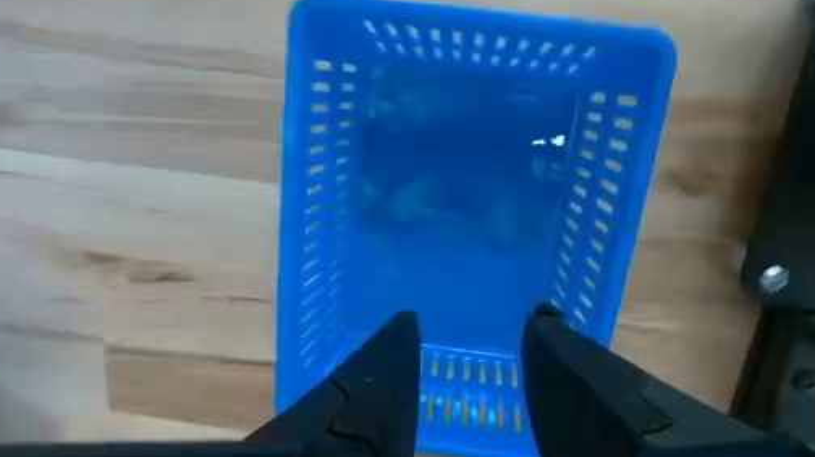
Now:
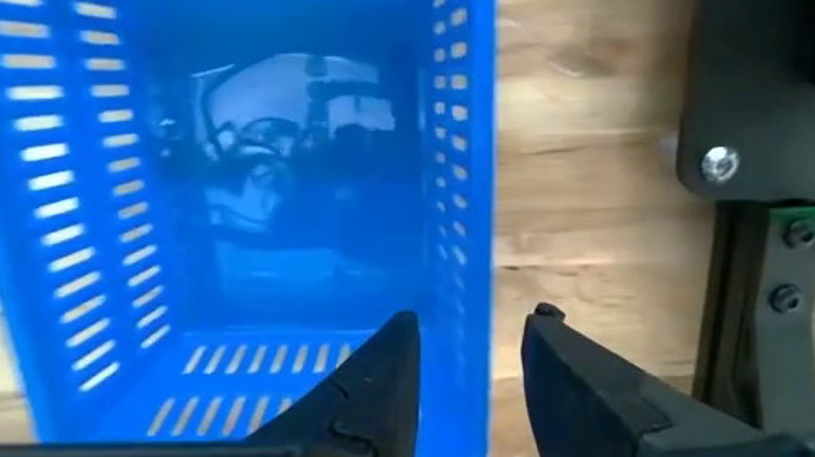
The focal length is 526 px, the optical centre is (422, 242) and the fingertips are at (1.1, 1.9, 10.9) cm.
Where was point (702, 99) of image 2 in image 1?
[767, 230]
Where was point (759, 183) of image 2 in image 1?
[801, 297]
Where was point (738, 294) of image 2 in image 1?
[769, 371]
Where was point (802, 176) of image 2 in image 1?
out of view
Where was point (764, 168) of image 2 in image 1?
[806, 287]
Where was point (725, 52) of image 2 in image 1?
[791, 203]
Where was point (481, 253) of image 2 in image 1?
[606, 307]
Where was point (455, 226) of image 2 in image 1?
[585, 281]
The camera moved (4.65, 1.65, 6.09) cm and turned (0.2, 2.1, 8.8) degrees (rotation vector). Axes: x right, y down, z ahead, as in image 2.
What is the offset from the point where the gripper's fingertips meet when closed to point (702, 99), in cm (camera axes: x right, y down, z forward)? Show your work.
Match in image 1: (767, 230)
Lens distortion: small
Corrected for the turn = (767, 230) rotated by (-0.2, -2.1, -8.8) degrees = (734, 182)
Parallax in y = 182 - 99 = 83 px
Pixels from centre = 182 - 242 = -60 px
Depth = (focal length * move down - pixels from centre * move ahead) / parallax = (526 * 1.65 - (-60) * 6.09) / 83 = (867.9 - (-365.4)) / 83 = 1233.3 / 83 = 14.9 cm
Right of the camera = (x - centre x) * depth / focal length = (702 - 422) * 14.9 / 526 = 7.9 cm
Down from the camera = (y - centre y) * depth / focal length = (99 - 242) * 14.9 / 526 = -4.1 cm
Offset = (right, down, depth) - fingertips = (7.9, -4.1, 14.9) - (1.1, 1.9, 10.9) = (6.8, -6.0, 4.0) cm
If I closed now, would that point be between the fingertips? no
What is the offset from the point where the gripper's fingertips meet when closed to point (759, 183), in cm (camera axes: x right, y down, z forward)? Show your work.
Match in image 1: (801, 297)
Lens distortion: small
Corrected for the turn = (801, 297) rotated by (-0.2, -2.1, -8.8) degrees = (777, 242)
Parallax in y = 242 - 183 = 59 px
Pixels from centre = 242 - 242 = 0 px
Depth = (focal length * move down - pixels from centre * move ahead) / parallax = (526 * 1.65 - 0 * 6.09) / 59 = (867.9 - 0) / 59 = 867.9 / 59 = 14.7 cm
Right of the camera = (x - centre x) * depth / focal length = (759 - 422) * 14.7 / 526 = 9.4 cm
Down from the camera = (y - centre y) * depth / focal length = (183 - 242) * 14.7 / 526 = -1.6 cm
Offset = (right, down, depth) - fingertips = (9.4, -1.6, 14.7) - (1.1, 1.9, 10.9) = (8.3, -3.5, 3.8) cm
If I closed now, would that point be between the fingertips? no
